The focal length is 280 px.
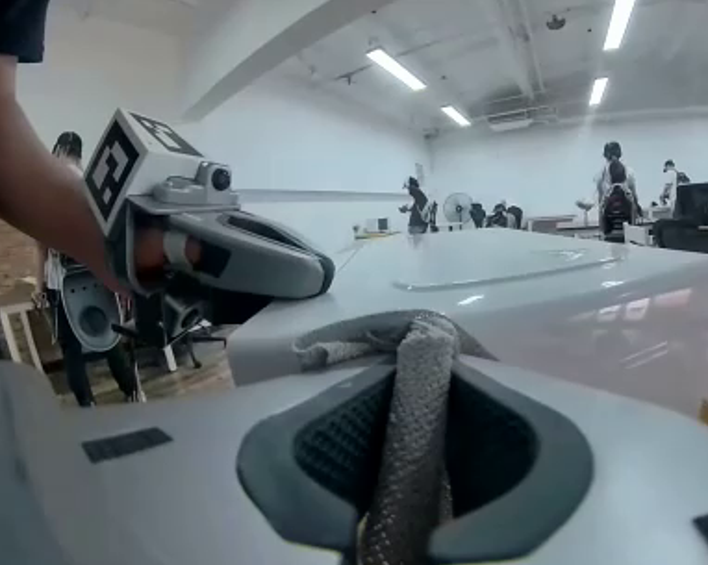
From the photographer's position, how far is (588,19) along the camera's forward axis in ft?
5.822

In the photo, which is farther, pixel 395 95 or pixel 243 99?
pixel 395 95

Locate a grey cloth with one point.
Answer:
(414, 432)

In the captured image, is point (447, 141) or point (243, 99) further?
point (447, 141)

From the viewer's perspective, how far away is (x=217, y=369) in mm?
2227

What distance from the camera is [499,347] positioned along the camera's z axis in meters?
0.116

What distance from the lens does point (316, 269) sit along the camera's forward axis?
0.560 feet

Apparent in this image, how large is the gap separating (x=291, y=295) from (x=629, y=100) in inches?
259.00

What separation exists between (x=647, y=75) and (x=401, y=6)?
501.2cm

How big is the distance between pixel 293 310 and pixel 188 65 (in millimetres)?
3139

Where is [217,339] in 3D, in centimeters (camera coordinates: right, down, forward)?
(-122.8, 54.0, 258.4)

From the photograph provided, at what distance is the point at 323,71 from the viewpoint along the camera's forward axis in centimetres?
325.4

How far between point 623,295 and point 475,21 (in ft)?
13.438

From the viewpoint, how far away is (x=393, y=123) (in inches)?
201.12

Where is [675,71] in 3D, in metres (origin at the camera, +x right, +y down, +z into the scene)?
(5.808, -3.652, 1.963)

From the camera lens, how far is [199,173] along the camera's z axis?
20.5 centimetres

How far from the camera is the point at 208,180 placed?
20.3 centimetres

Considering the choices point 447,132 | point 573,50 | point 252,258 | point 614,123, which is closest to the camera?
point 252,258
